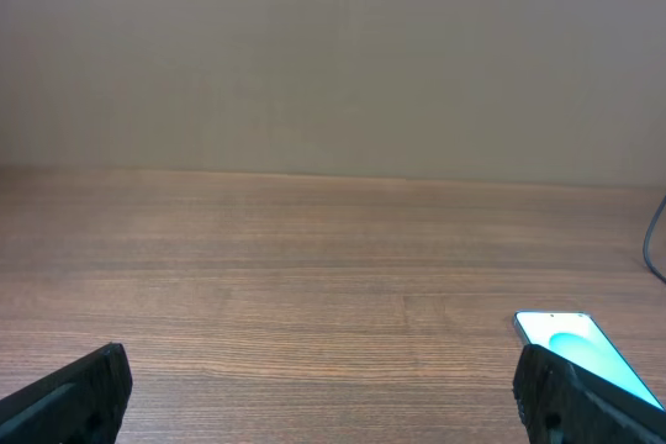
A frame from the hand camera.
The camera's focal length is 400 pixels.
Centering the tool tip on the phone calls for a sideways translation of 20.6 centimeters right.
The forward distance from the fingertips along the gripper's pointing direction to the phone is 19.6 centimeters.
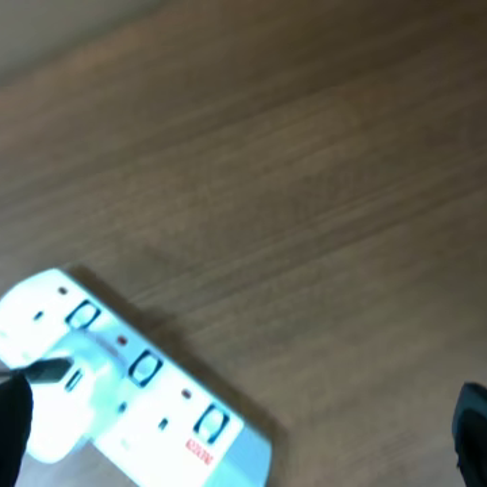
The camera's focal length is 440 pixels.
Centering the tool tip on the power strip calls for a sideways translation of 7.2 centimeters left.
The forward distance from the fingertips along the gripper's pointing direction to the power strip is 13.3 centimeters.
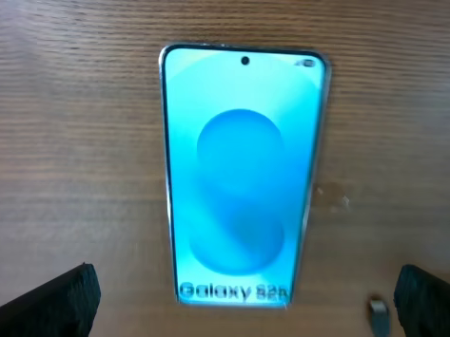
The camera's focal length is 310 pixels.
Centering the tool tip on the phone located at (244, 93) calls for a sideways translation of 0.2 centimeters left.
The forward distance from the fingertips along the gripper's pointing direction to the phone is 6.7 centimeters.
